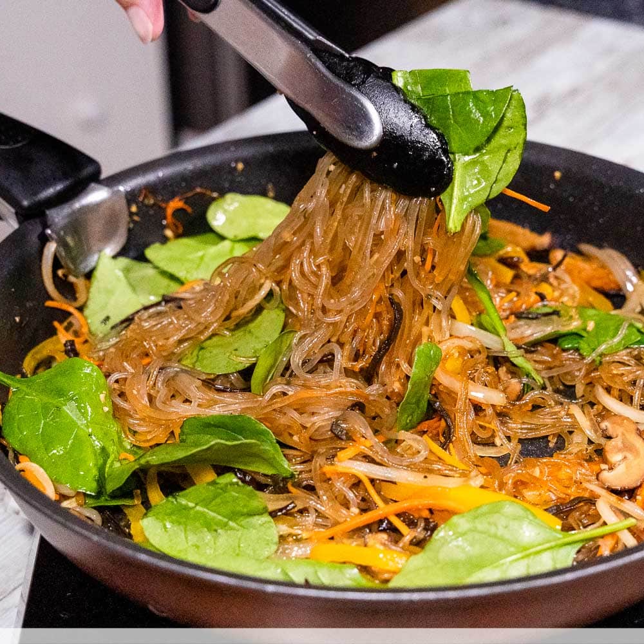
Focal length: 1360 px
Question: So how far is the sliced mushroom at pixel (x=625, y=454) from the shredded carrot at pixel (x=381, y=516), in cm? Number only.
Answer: 8.8

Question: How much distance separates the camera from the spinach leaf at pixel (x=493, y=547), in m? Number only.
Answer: 0.396

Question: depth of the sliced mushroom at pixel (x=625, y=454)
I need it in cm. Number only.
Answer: 45.1

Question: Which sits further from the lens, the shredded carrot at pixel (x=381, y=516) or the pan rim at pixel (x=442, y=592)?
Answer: shredded carrot

